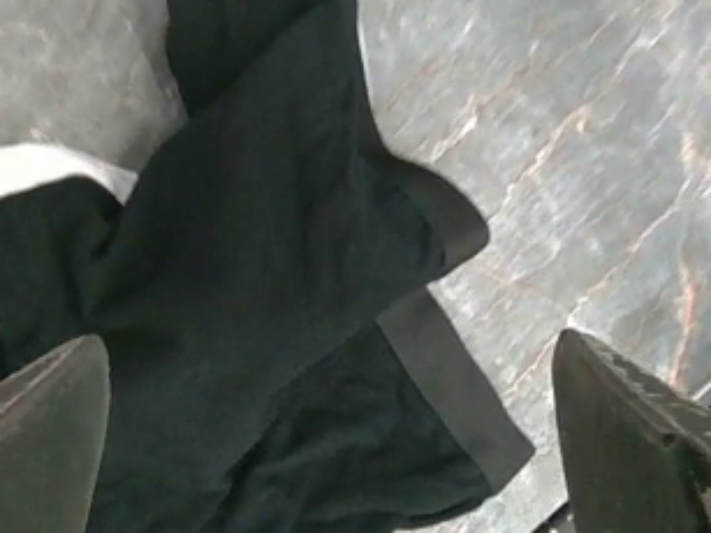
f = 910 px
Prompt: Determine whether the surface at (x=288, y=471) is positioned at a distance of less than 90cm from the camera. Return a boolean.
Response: True

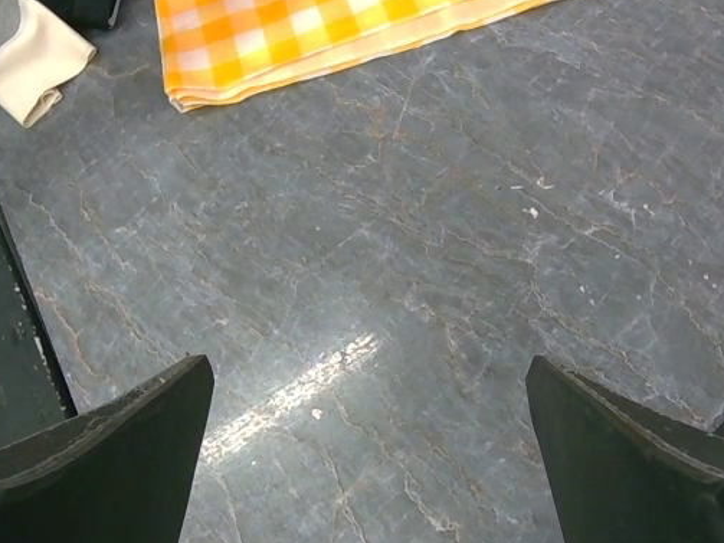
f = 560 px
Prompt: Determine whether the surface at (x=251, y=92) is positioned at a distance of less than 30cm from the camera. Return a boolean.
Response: False

